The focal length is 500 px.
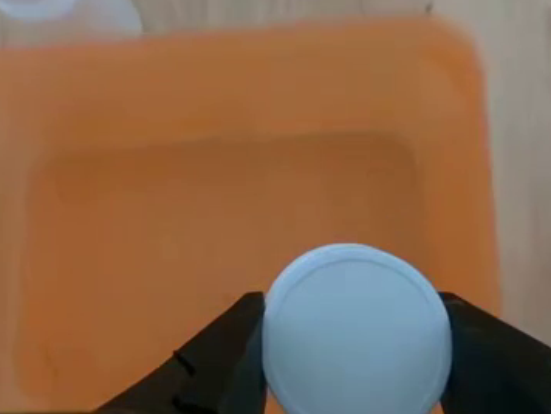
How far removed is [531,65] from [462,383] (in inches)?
6.40

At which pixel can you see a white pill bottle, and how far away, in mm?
(359,343), 94 mm

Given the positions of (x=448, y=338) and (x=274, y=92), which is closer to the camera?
(x=448, y=338)

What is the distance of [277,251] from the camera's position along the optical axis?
200 mm

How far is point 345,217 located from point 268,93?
0.062 metres

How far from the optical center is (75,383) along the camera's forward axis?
0.200 metres

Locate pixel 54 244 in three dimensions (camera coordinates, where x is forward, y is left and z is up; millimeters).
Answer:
(213, 92, -16)

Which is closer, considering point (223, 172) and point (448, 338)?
point (448, 338)

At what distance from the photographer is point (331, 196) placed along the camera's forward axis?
0.201 meters

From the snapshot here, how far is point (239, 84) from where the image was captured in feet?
0.699

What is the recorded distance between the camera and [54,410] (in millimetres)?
199

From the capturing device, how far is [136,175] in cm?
21.4

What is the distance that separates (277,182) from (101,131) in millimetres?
79

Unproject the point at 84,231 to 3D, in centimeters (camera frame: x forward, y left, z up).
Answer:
(21.3, 8.0, -1.1)

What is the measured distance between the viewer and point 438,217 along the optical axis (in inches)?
7.61

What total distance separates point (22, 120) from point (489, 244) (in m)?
0.204

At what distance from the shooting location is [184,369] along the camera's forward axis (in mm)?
70

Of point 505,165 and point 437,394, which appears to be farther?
point 505,165
